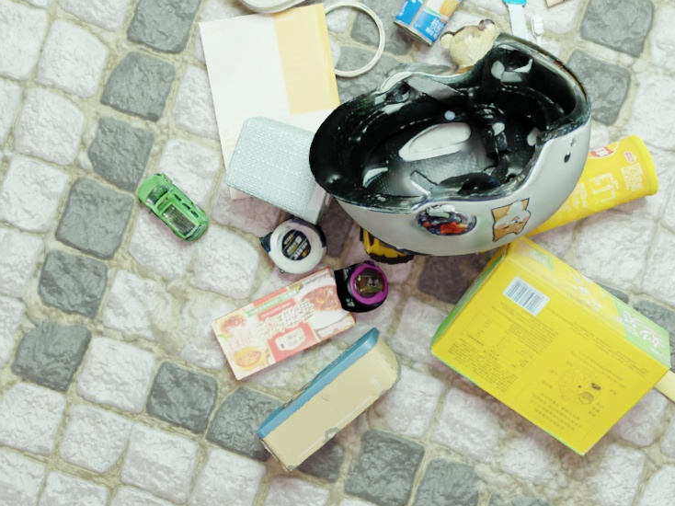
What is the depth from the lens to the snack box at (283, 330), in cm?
97.7
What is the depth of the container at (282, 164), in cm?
93.0
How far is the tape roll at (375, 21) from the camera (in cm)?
97.2
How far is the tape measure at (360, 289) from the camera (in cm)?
95.6
